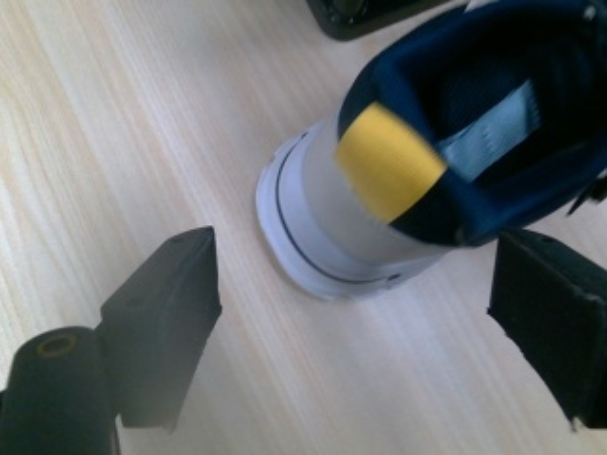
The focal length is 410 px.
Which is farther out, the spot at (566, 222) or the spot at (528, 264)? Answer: spot at (566, 222)
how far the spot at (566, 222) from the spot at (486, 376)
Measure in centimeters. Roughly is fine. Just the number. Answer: 9
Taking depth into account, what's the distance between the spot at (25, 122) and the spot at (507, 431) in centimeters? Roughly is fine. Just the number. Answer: 26
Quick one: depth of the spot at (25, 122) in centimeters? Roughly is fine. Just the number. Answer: 19
